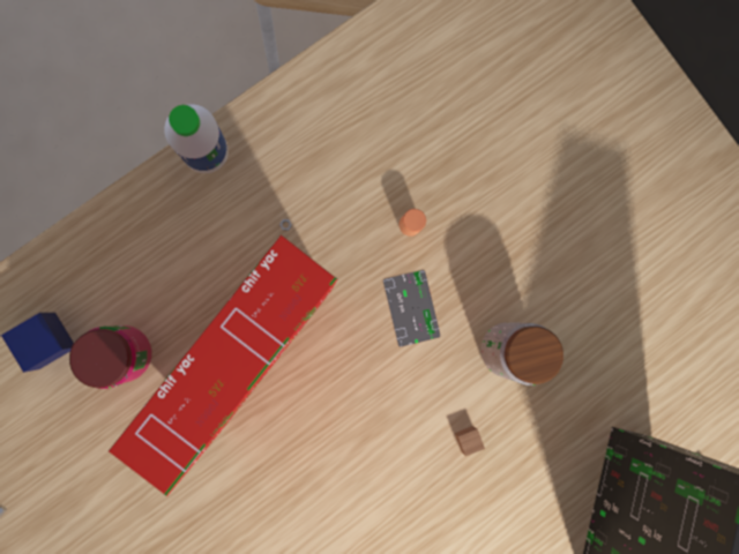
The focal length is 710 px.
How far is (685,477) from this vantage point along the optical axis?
70.0cm

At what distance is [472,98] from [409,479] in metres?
0.478

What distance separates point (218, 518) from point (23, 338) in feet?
0.999

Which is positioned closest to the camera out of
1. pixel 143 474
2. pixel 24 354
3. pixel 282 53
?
pixel 143 474

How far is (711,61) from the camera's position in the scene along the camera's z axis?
2.831ft

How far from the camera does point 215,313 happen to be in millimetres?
860

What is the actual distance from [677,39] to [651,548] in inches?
23.74

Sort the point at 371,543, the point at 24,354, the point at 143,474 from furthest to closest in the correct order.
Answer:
the point at 371,543, the point at 24,354, the point at 143,474

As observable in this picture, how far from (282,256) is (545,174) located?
0.464 meters

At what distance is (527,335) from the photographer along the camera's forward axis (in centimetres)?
76.6

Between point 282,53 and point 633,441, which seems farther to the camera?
point 282,53

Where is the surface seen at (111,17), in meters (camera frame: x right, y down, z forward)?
(-0.646, -0.649, 1.789)

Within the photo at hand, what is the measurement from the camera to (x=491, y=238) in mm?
890

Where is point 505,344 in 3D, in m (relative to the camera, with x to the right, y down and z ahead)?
(0.148, 0.074, 0.781)

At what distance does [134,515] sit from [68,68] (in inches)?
51.79

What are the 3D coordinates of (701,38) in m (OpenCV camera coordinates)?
(0.396, -0.285, 0.853)

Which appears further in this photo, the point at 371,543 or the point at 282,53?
the point at 282,53

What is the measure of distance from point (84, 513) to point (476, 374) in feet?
1.614

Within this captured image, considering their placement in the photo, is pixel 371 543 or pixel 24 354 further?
pixel 371 543

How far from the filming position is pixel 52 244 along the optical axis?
33.48 inches

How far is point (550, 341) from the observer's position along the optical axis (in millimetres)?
768

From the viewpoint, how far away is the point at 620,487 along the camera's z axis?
824 mm

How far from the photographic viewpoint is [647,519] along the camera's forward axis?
749 millimetres
